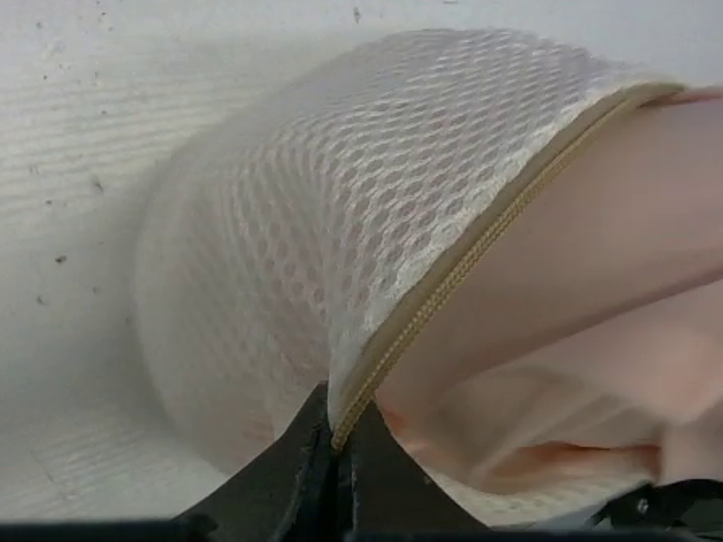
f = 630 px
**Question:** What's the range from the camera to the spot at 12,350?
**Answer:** 0.214 m

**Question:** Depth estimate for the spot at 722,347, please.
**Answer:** 0.137 m

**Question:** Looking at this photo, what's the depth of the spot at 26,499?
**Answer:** 0.215 m

